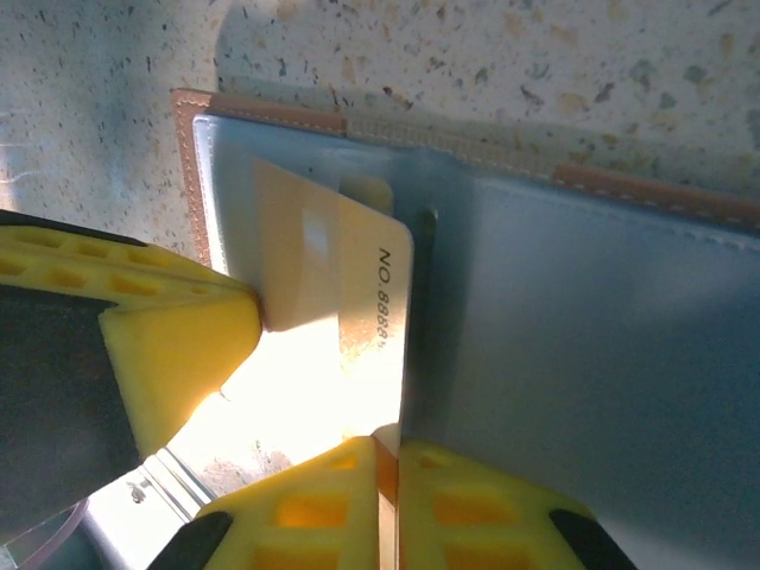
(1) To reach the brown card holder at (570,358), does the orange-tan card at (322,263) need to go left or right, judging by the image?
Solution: right
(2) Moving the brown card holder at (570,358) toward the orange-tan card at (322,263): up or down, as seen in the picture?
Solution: up
